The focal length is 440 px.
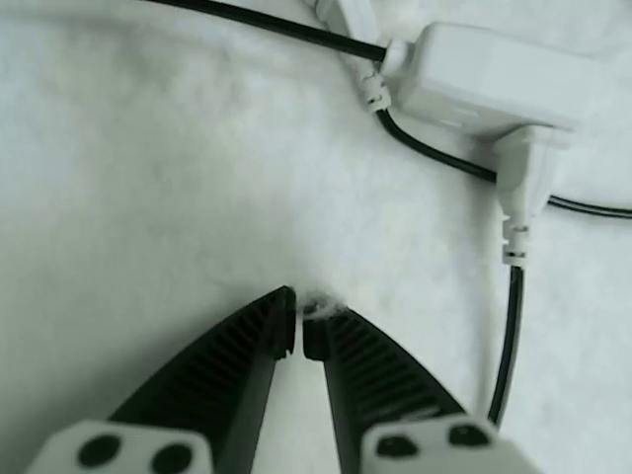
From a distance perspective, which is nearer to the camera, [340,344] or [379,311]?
[340,344]

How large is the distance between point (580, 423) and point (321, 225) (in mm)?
101

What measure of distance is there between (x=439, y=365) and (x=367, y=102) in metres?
0.088

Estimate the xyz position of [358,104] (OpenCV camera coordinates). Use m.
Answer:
(0.011, -0.044, 0.147)

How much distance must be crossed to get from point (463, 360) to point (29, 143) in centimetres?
15.1

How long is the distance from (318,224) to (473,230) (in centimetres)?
5.1

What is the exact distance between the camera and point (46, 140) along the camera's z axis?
139 millimetres

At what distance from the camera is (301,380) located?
13.4 cm

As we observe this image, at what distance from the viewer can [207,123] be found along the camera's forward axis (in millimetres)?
143

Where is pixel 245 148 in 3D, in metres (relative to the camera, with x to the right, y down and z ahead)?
(-0.025, -0.029, 0.144)

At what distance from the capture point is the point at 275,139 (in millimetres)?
144

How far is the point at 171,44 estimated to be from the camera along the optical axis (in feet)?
0.475

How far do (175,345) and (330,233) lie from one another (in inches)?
2.32

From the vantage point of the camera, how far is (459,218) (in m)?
0.146

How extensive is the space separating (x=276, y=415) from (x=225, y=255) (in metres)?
0.051

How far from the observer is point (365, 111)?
14.7cm

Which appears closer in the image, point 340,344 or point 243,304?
point 340,344

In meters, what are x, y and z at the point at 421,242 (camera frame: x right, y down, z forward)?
(0.031, 0.002, 0.145)

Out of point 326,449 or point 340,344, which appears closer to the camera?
point 340,344

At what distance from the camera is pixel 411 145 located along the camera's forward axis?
0.475 ft

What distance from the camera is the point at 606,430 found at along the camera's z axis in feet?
0.464
